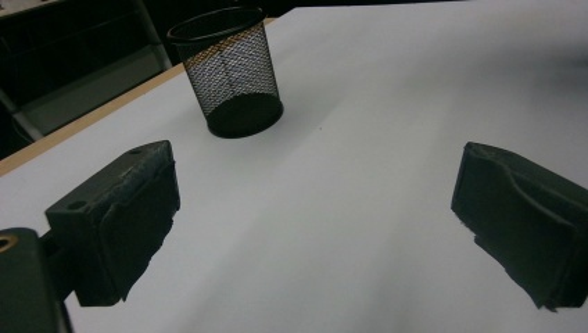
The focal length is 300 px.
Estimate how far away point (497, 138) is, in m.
0.231
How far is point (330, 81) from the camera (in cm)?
35.6
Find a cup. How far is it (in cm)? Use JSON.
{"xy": [230, 72], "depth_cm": 26.0}
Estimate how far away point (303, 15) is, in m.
0.627
